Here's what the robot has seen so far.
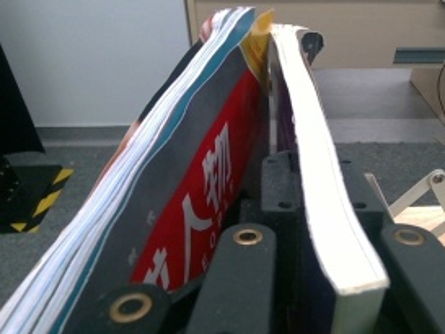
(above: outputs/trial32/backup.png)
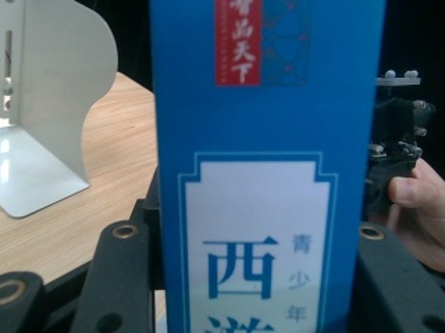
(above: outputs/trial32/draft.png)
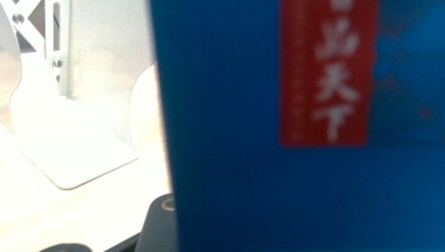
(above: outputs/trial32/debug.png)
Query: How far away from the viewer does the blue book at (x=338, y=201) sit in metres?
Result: approx. 0.04 m
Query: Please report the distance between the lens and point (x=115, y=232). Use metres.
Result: approx. 0.26 m
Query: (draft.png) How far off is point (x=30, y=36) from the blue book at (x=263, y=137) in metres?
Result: approx. 0.34 m
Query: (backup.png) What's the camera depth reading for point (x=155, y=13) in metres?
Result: approx. 1.32 m
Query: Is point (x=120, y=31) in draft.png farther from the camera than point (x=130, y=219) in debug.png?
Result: yes
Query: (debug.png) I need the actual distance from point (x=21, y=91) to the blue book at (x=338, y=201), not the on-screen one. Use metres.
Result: approx. 0.42 m
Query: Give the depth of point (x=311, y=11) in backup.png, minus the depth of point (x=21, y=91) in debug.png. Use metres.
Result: 0.90 m
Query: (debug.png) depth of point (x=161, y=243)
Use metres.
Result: approx. 0.07 m
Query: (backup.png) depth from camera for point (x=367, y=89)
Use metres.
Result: approx. 1.93 m
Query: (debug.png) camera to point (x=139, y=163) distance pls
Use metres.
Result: approx. 0.33 m
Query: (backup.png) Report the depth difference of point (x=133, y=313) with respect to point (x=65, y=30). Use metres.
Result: approx. -1.34 m
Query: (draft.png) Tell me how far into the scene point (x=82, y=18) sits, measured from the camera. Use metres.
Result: approx. 0.26 m
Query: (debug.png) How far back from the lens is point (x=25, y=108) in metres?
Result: approx. 0.35 m
